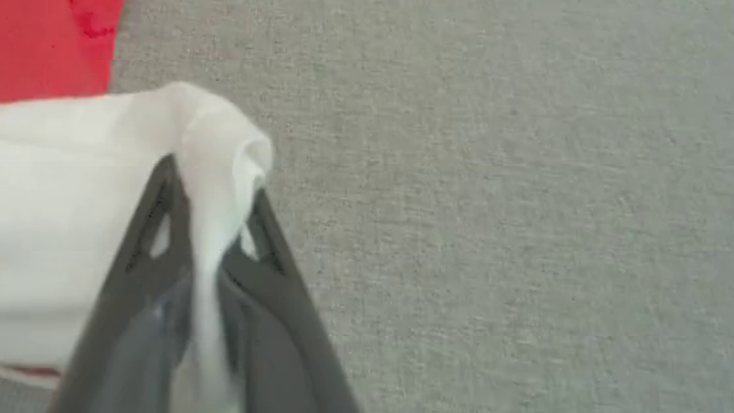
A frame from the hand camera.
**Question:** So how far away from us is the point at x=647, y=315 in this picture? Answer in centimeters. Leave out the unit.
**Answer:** 22.9

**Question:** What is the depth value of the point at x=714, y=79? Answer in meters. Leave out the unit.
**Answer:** 0.298

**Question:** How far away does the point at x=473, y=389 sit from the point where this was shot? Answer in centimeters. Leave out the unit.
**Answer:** 20.0

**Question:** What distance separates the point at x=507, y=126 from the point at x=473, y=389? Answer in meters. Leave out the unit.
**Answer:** 0.097

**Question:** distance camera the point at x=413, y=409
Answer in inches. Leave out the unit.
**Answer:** 7.5

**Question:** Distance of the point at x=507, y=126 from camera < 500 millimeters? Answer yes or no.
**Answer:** yes

